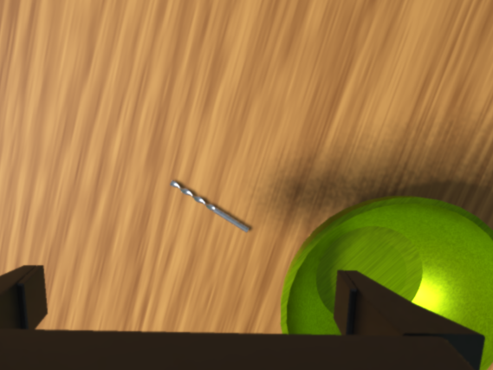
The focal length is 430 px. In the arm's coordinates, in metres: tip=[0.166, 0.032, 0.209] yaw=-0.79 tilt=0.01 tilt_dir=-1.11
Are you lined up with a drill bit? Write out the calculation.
Drill bit: at (211, 207)
Spot straight below the gripper: (201, 207)
Offset right in the image ≈ 0.006 m
Offset up in the image ≈ 0.001 m
Image right, in the arm's axes = (cos(yaw), sin(yaw)) = (cos(-0.79), sin(-0.79)) = (0.704, -0.710)
Image up, in the arm's axes = (-sin(yaw), cos(yaw)) = (0.710, 0.704)
Move = offset right × image right + offset up × image up = 0.006 × (0.704, -0.710) + 0.001 × (0.710, 0.704) = (0.005, -0.004) m
Target = tip + move = (0.166, 0.032) + (0.005, -0.004) = (0.171, 0.028) m
Distance to move = √(0.005² + (-0.004)²) = 0.006 m
Lined up (within 0.02 m)? 0.006 < 0.02, so yes
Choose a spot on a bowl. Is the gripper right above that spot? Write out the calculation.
Bowl: at (399, 259)
Spot straight below the gripper: (201, 207)
Offset right in the image ≈ 0.116 m
Offset up in the image ≈ -0.028 m
Image right, in the arm's axes = (cos(yaw), sin(yaw)) = (cos(-0.79), sin(-0.79)) = (0.704, -0.710)
Image up, in the arm's axes = (-sin(yaw), cos(yaw)) = (0.710, 0.704)
Move = offset right × image right + offset up × image up = 0.116 × (0.704, -0.710) + (-0.028) × (0.710, 0.704) = (0.062, -0.102) m
Target = tip + move = (0.166, 0.032) + (0.062, -0.102) = (0.228, -0.070) m
Distance to move = √(0.062² + (-0.102)²) = 0.119 m
Lined up (within 0.02 m)? 0.119 ≥ 0.02, so no
